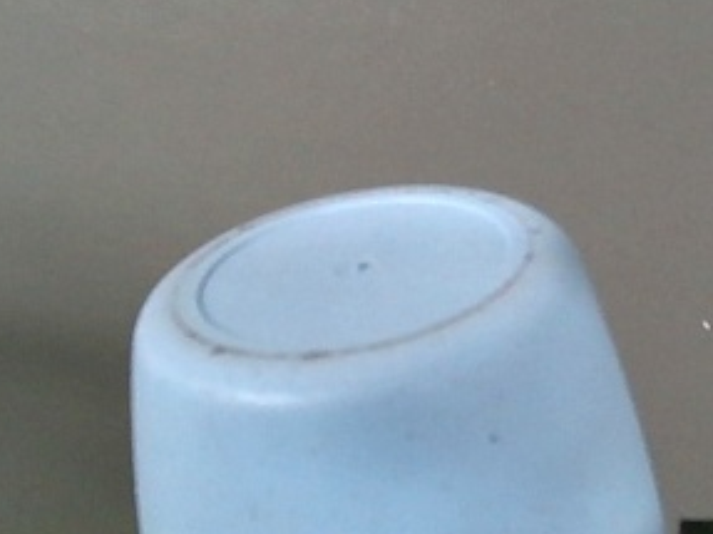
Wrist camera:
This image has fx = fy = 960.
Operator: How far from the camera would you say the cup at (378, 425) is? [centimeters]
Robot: Around 11.1 centimeters.
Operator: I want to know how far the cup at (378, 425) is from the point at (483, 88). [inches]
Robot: Around 12.8 inches.
